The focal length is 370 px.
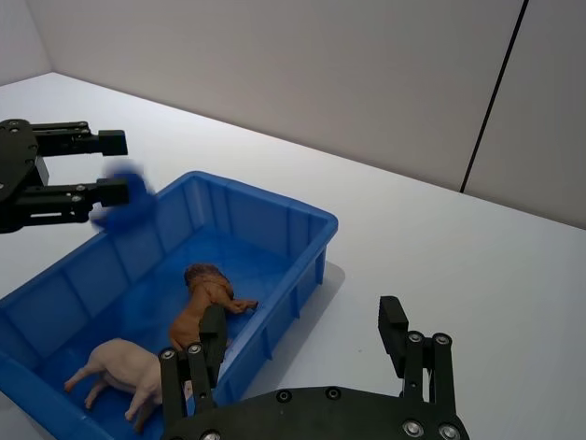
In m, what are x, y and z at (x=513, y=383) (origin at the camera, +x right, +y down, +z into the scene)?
(0.175, 0.129, 0.289)

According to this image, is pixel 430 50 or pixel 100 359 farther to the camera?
pixel 430 50

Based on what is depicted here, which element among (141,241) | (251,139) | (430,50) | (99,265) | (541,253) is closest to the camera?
(99,265)

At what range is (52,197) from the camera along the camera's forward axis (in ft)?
0.726

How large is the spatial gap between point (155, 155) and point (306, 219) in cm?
33.3

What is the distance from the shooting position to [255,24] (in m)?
0.533

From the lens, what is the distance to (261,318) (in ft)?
0.839

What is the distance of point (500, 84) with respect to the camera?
407 millimetres

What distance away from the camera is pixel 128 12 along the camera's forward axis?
0.646 m

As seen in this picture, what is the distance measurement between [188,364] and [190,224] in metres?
0.286

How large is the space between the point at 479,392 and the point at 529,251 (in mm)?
194

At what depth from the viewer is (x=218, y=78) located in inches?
24.55

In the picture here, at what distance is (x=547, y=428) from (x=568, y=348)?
8.1 centimetres

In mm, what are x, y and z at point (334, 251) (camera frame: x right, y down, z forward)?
(45, 35, 404)

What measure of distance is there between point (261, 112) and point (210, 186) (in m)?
0.266

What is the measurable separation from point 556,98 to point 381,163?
22.2 centimetres

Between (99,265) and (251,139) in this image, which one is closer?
(99,265)

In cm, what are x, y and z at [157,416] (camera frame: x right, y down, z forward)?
(-9.9, 14.4, 26.7)

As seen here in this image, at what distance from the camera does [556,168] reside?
421 millimetres

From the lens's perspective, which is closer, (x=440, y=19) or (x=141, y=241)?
(x=141, y=241)

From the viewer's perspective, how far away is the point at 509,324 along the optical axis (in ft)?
1.086

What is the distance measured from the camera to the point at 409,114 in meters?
0.481

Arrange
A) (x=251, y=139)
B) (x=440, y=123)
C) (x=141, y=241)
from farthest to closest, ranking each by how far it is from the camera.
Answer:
(x=251, y=139) > (x=440, y=123) > (x=141, y=241)
